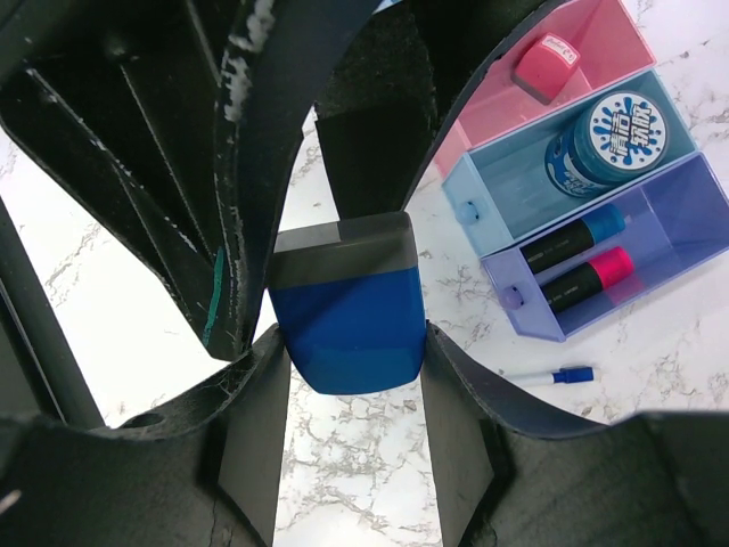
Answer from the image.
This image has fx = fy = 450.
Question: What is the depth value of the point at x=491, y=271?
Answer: Close to 37.3 cm.

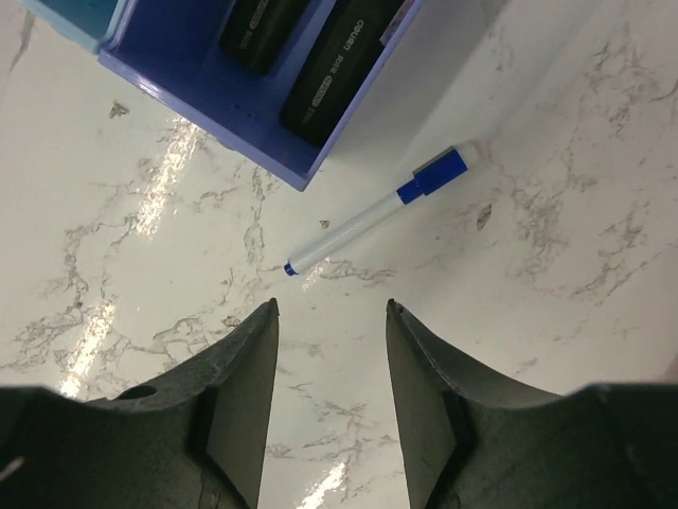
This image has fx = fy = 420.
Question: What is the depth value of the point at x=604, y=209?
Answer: Close to 20.2 cm.

